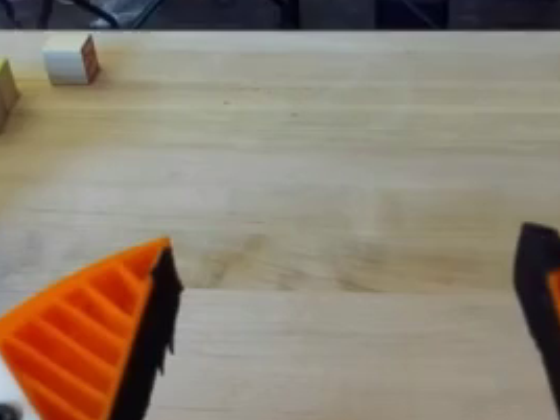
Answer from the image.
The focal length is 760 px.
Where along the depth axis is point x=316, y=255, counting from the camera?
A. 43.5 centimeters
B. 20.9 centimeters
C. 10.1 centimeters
A
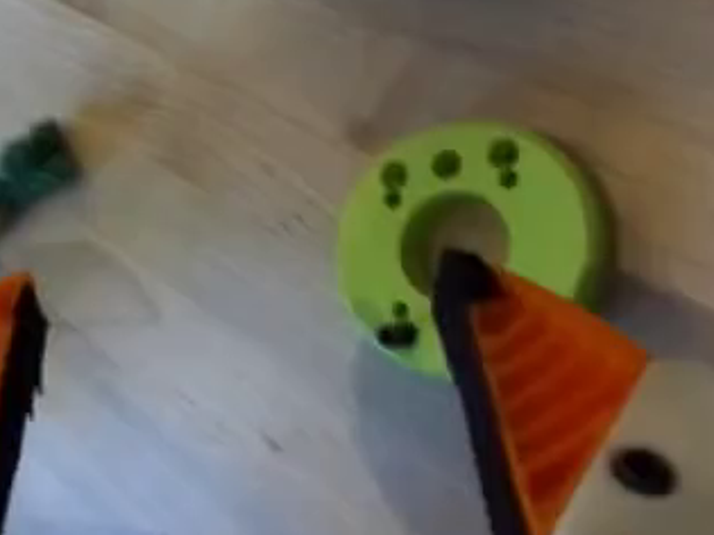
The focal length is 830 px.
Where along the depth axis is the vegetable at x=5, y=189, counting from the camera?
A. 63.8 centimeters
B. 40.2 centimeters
B
